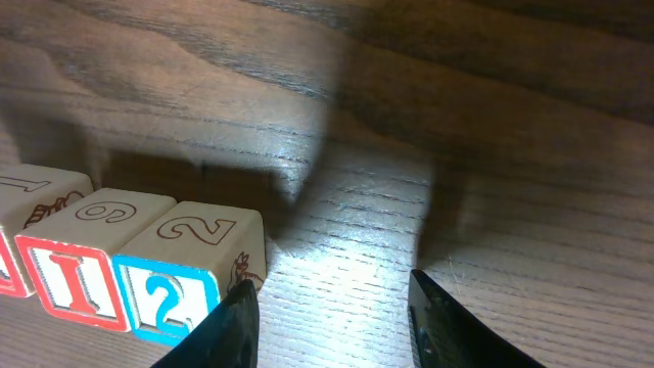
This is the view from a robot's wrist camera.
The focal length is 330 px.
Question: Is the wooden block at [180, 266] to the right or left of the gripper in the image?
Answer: left

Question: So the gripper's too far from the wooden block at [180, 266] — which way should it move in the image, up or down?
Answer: up

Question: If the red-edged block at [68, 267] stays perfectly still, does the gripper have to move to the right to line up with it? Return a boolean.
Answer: false

